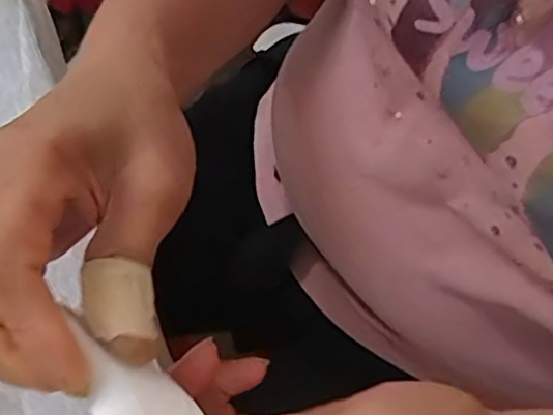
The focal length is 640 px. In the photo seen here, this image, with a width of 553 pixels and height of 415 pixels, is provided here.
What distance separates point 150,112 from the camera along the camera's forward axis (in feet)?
0.64

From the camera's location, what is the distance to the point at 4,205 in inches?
5.97

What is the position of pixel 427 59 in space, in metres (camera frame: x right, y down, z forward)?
(0.049, -0.050, 0.250)

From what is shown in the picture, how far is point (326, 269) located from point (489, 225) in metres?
0.13

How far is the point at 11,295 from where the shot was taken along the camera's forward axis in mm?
146

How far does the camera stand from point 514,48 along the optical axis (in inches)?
9.18

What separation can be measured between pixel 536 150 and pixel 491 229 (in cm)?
4.7

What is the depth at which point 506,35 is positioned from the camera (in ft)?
0.76

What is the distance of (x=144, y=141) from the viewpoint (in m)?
0.19

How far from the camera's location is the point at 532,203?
0.24 meters

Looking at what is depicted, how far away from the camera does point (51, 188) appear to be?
0.16m

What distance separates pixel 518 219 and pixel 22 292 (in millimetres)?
182

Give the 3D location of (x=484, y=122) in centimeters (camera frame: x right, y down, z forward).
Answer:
(6.6, -2.6, 24.1)

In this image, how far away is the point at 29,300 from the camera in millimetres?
149

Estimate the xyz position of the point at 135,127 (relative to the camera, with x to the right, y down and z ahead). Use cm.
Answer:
(-4.2, -2.3, 18.7)
